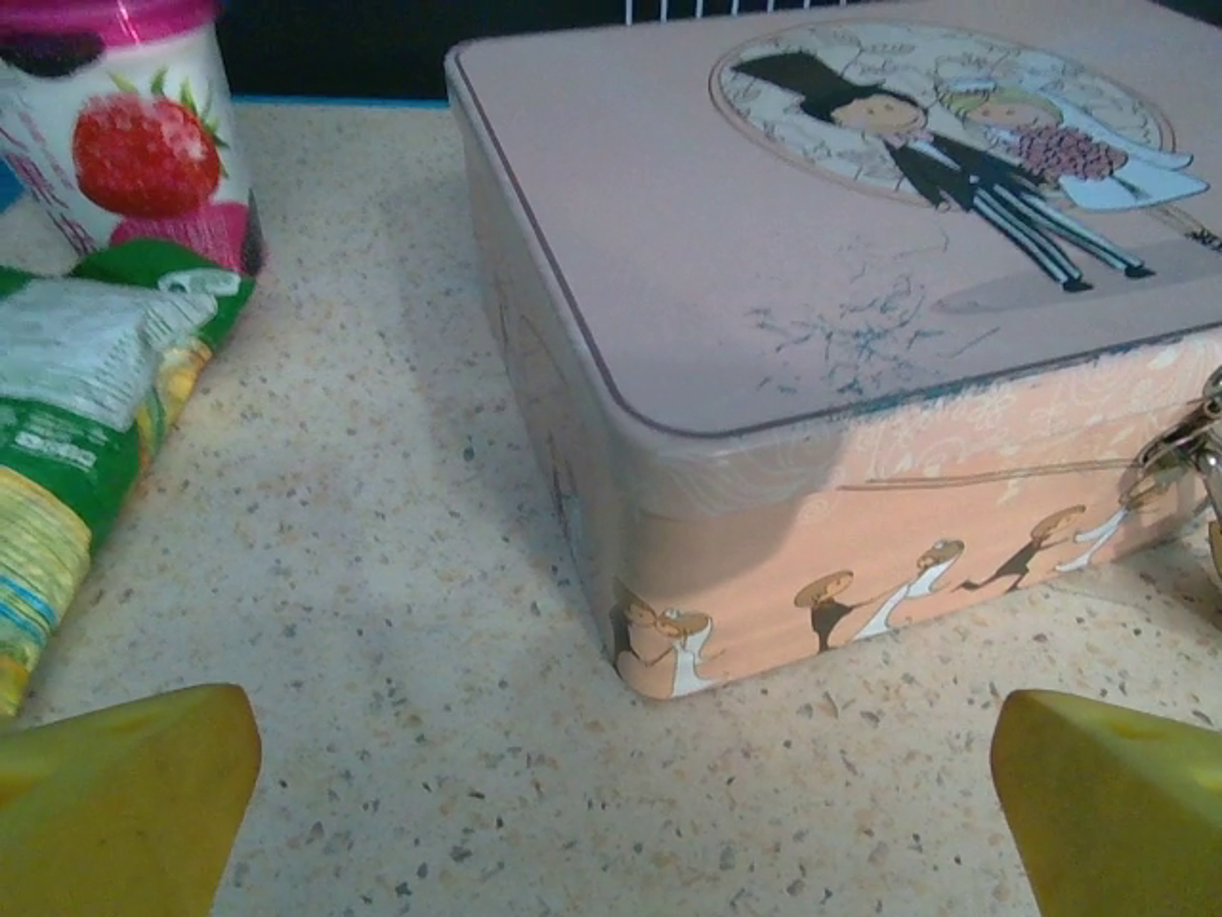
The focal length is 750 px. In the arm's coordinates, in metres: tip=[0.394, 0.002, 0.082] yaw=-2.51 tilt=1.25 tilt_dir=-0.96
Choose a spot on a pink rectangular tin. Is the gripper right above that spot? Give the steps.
Pink rectangular tin: pixel (802, 287)
Spot straight below the gripper: (607, 891)
Offset right in the image ≈ 0.032 m
Offset up in the image ≈ 0.078 m
Image right, in the arm's axes = (cos(yaw), sin(yaw)) = (cos(-2.51), sin(-2.51)) = (-0.807, -0.590)
Image up, in the arm's axes = (-sin(yaw), cos(yaw)) = (0.590, -0.807)
Move = offset right · image right + offset up · image up = 0.032 · (-0.807, -0.590) + 0.078 · (0.590, -0.807) = (0.020, -0.082) m
Target = tip + move = (0.394, 0.002) + (0.020, -0.082) = (0.414, -0.080) m
Distance to move = √(0.020² + (-0.082)²) = 0.084 m
Lined up (within 0.02 m)? 0.084 ≥ 0.02, so no
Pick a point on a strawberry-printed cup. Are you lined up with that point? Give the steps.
Strawberry-printed cup: pixel (125, 134)
Spot straight below the gripper: (607, 891)
Offset right in the image ≈ -0.150 m
Offset up in the image ≈ 0.183 m
Image right, in the arm's axes = (cos(yaw), sin(yaw)) = (cos(-2.51), sin(-2.51)) = (-0.807, -0.590)
Image up, in the arm's axes = (-sin(yaw), cos(yaw)) = (0.590, -0.807)
Move = offset right · image right + offset up · image up = -0.150 · (-0.807, -0.590) + 0.183 · (0.590, -0.807) = (0.229, -0.059) m
Target = tip + move = (0.394, 0.002) + (0.229, -0.059) = (0.623, -0.057) m
Distance to move = √(0.229² + (-0.059)²) = 0.236 m
Lined up (within 0.02 m)? 0.236 ≥ 0.02, so no
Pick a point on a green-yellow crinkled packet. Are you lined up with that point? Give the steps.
Green-yellow crinkled packet: pixel (86, 423)
Spot straight below the gripper: (607, 891)
Offset right in the image ≈ -0.138 m
Offset up in the image ≈ 0.099 m
Image right, in the arm's axes = (cos(yaw), sin(yaw)) = (cos(-2.51), sin(-2.51)) = (-0.807, -0.590)
Image up, in the arm's axes = (-sin(yaw), cos(yaw)) = (0.590, -0.807)
Move = offset right · image right + offset up · image up = -0.138 · (-0.807, -0.590) + 0.099 · (0.590, -0.807) = (0.170, 0.002) m
Target = tip + move = (0.394, 0.002) + (0.170, 0.002) = (0.564, 0.004) m
Distance to move = √(0.170² + 0.002²) = 0.170 m
Lined up (within 0.02 m)? 0.170 ≥ 0.02, so no
